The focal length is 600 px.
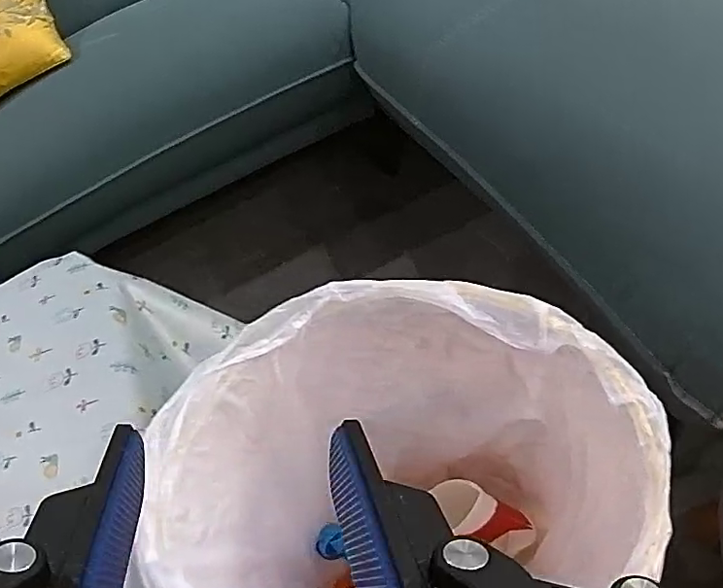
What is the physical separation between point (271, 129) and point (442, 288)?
648 mm

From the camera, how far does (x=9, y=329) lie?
43.1 cm

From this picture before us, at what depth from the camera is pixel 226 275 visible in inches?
41.95

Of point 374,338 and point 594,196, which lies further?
point 594,196

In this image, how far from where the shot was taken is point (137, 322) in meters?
0.441

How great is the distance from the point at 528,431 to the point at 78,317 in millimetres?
332

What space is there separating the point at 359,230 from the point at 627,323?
657 mm

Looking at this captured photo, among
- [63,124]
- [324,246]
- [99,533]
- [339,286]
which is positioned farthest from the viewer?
[324,246]

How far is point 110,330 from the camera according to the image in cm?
40.5

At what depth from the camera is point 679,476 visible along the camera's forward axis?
0.666 meters

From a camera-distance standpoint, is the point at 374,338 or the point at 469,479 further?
the point at 469,479

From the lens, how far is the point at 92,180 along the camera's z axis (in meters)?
0.801

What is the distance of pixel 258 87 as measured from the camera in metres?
0.845

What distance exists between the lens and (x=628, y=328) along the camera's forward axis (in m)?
0.479

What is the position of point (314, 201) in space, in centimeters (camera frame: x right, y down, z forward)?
(-8.8, -17.7, 114.9)

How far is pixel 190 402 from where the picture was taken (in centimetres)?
30.6

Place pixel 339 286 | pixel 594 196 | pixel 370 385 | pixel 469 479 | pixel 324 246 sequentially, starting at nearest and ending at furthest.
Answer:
1. pixel 339 286
2. pixel 370 385
3. pixel 469 479
4. pixel 594 196
5. pixel 324 246

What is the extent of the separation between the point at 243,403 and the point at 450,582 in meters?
0.266

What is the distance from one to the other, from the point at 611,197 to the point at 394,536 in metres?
0.467

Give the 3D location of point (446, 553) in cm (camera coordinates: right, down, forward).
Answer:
(1.4, 3.7, 8.1)

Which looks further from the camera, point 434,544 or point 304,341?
point 304,341

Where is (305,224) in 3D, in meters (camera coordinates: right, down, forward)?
(-0.102, -0.128, 1.113)

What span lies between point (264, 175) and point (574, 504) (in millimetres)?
1011
